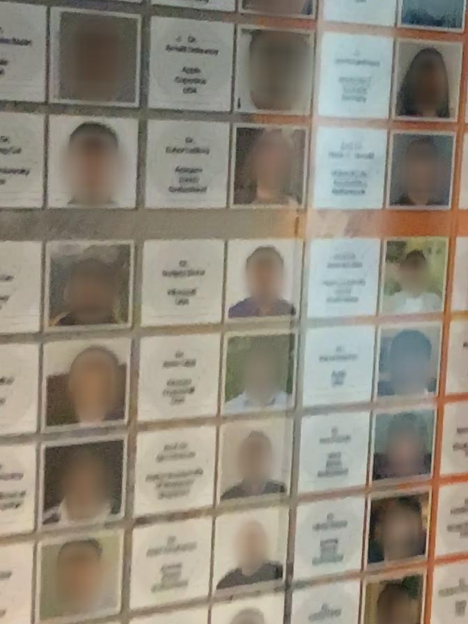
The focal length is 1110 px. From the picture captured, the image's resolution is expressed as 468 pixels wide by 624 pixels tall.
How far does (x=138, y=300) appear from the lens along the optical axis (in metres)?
0.90

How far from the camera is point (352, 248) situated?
972 mm

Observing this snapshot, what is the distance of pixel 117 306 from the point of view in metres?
0.89

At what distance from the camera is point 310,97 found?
3.04 feet

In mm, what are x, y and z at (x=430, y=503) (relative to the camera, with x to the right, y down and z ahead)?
(186, 181, 1057)

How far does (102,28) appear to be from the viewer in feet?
2.77

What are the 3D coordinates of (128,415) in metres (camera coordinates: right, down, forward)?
(-0.09, 0.08, 0.91)

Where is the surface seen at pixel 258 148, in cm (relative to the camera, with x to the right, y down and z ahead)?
(2, -13, 92)

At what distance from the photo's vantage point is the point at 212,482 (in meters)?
0.96

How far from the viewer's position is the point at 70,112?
0.85 metres

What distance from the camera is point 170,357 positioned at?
3.02 feet

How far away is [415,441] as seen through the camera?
104 centimetres
